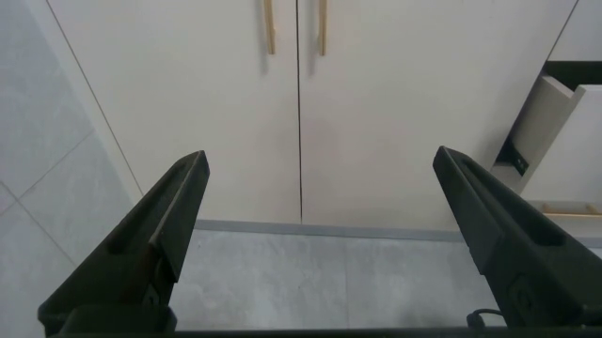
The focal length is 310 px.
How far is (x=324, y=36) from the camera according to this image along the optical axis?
0.457 meters

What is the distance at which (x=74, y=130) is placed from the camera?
0.582 metres

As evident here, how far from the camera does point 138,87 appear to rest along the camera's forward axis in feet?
1.837

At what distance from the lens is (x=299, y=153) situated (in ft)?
2.090

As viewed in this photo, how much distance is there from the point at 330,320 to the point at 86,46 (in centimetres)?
73.6

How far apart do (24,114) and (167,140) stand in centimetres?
22.6

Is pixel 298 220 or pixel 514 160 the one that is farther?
pixel 298 220

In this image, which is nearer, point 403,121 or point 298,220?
point 403,121

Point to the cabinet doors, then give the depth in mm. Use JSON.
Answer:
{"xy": [305, 94], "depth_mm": 548}

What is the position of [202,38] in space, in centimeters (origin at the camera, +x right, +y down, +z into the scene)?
(-15.7, -22.1, 49.4)

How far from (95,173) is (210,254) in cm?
35.0

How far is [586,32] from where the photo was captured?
451 millimetres

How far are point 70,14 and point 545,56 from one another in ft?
2.490

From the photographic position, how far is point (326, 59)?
505mm

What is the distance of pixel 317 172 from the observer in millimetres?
667

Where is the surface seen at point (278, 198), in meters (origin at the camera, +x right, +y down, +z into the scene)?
(-0.049, 0.059, 0.727)

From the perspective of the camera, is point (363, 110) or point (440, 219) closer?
point (363, 110)

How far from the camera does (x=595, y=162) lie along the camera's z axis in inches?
18.67
